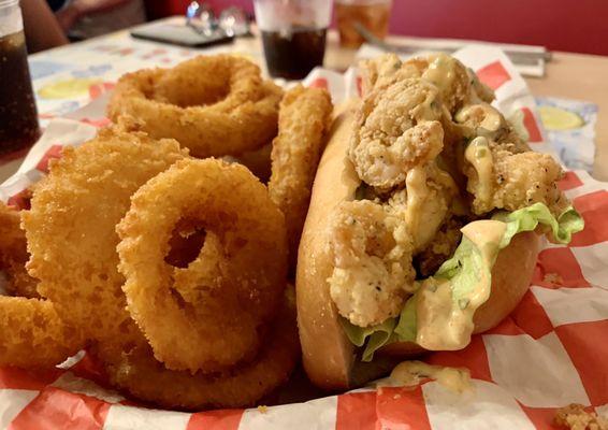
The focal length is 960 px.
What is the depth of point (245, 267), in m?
0.497
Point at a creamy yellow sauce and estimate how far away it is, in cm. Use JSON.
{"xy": [460, 312], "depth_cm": 42.2}
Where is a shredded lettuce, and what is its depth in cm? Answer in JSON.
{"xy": [464, 274], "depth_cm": 43.1}
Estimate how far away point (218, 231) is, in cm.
49.6
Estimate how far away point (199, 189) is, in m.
0.471
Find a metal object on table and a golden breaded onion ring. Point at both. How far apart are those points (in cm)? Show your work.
Metal object on table: at (410, 51), depth ≈ 94.4 cm
Golden breaded onion ring: at (90, 229), depth ≈ 46.7 cm
Offset across the image ≈ 26.8 cm
Depth offset = 94.4 - 46.7 = 47.7 cm
Straight-line distance = √(offset across the image² + depth offset²) = √(26.8² + 47.7²) = 54.7 cm
